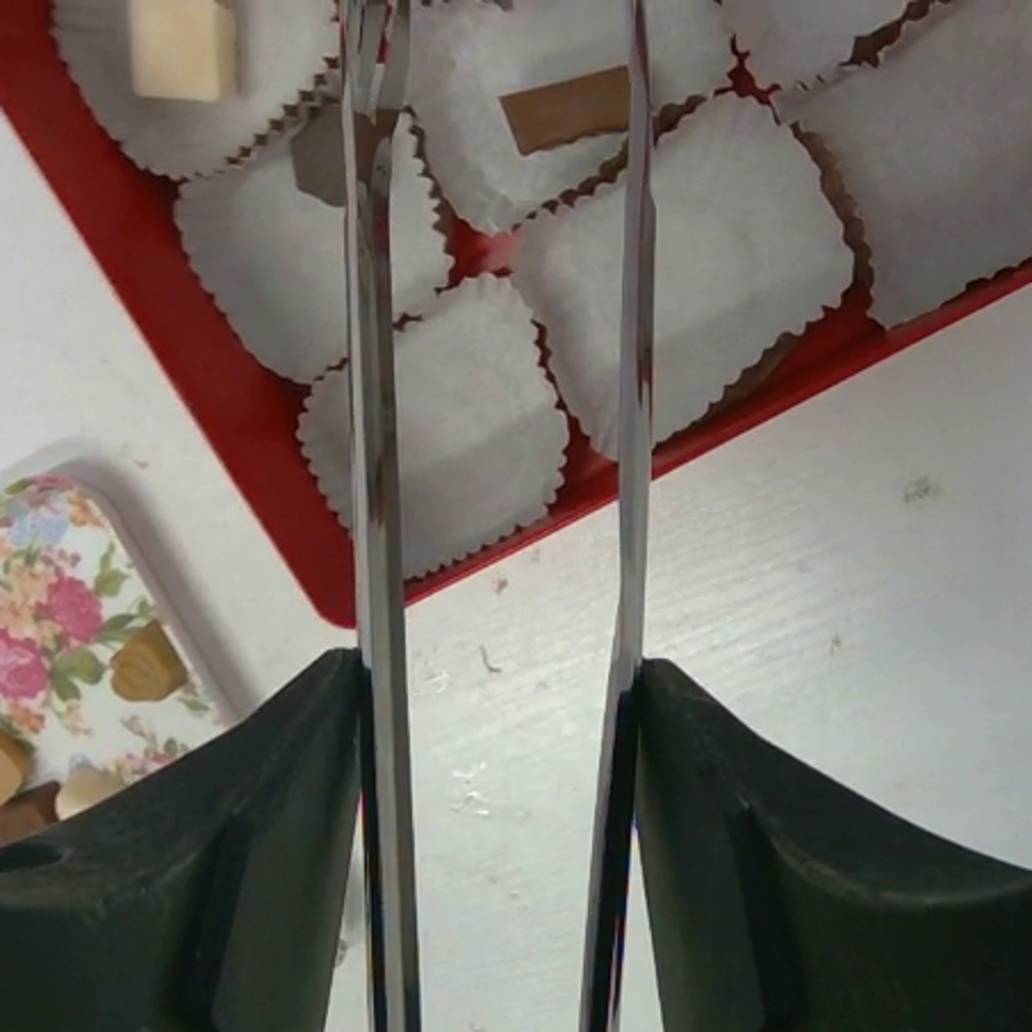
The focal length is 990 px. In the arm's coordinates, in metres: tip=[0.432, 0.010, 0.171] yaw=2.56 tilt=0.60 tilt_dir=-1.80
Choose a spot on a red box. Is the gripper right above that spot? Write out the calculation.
Red box: at (242, 404)
Spot straight below the gripper: (621, 454)
Gap right in the image ≈ -0.108 m
Gap up in the image ≈ 0.014 m
Image right, in the arm's axes = (cos(yaw), sin(yaw)) = (cos(2.56), sin(2.56)) = (-0.836, 0.549)
Image up, in the arm's axes = (-sin(yaw), cos(yaw)) = (-0.549, -0.836)
Move = gap right · image right + gap up · image up = -0.108 · (-0.836, 0.549) + 0.014 · (-0.549, -0.836) = (0.083, -0.071) m
New position = tip + move = (0.432, 0.010) + (0.083, -0.071) = (0.515, -0.061) m
Distance to move = √(0.083² + (-0.071)²) = 0.109 m
Lined up (within 0.02 m)? 0.109 ≥ 0.02, so no
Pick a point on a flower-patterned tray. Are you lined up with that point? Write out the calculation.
Flower-patterned tray: at (1, 604)
Spot straight below the gripper: (621, 454)
Gap right in the image ≈ -0.233 m
Gap up in the image ≈ -0.071 m
Image right, in the arm's axes = (cos(yaw), sin(yaw)) = (cos(2.56), sin(2.56)) = (-0.836, 0.549)
Image up, in the arm's axes = (-sin(yaw), cos(yaw)) = (-0.549, -0.836)
Move = gap right · image right + gap up · image up = -0.233 · (-0.836, 0.549) + (-0.071) · (-0.549, -0.836) = (0.234, -0.069) m
New position = tip + move = (0.432, 0.010) + (0.234, -0.069) = (0.666, -0.059) m
Distance to move = √(0.234² + (-0.069)²) = 0.244 m
Lined up (within 0.02 m)? 0.244 ≥ 0.02, so no
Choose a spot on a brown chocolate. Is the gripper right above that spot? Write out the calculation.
Brown chocolate: at (566, 112)
Spot straight below the gripper: (621, 454)
Gap right in the image ≈ -0.017 m
Gap up in the image ≈ 0.092 m
Image right, in the arm's axes = (cos(yaw), sin(yaw)) = (cos(2.56), sin(2.56)) = (-0.836, 0.549)
Image up, in the arm's axes = (-sin(yaw), cos(yaw)) = (-0.549, -0.836)
Move = gap right · image right + gap up · image up = -0.017 · (-0.836, 0.549) + 0.092 · (-0.549, -0.836) = (-0.036, -0.086) m
New position = tip + move = (0.432, 0.010) + (-0.036, -0.086) = (0.396, -0.076) m
Distance to move = √((-0.036)² + (-0.086)²) = 0.093 m
Lined up (within 0.02 m)? 0.093 ≥ 0.02, so no
